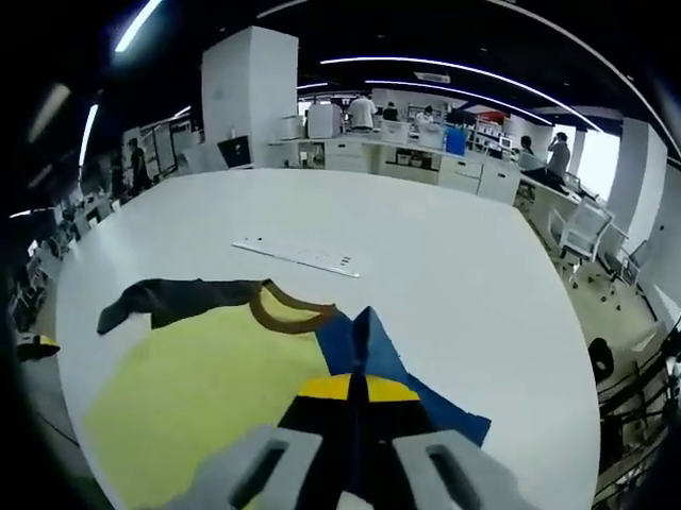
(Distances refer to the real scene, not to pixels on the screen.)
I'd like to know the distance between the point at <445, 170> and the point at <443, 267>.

~180.5 centimeters

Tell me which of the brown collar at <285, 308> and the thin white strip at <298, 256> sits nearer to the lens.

The brown collar

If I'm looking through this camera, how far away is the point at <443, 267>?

~38.7 centimeters

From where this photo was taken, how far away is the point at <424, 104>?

~476.0 centimeters

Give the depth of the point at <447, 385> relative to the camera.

~21.7 centimeters

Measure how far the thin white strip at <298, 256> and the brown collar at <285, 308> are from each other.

~13.0 centimeters

